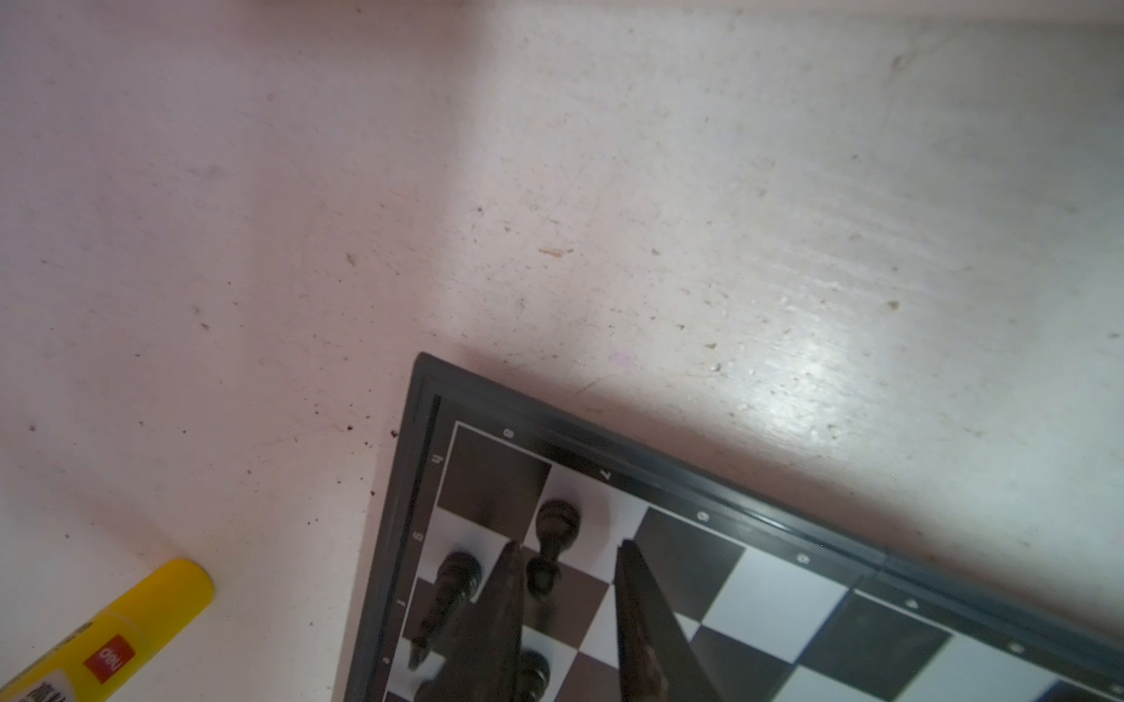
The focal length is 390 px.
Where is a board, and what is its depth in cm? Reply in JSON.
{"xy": [760, 584], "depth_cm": 10.5}
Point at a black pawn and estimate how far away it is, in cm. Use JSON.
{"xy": [555, 534], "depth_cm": 10.4}
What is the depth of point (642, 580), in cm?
7.9
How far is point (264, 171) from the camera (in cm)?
11.6
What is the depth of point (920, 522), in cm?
11.5
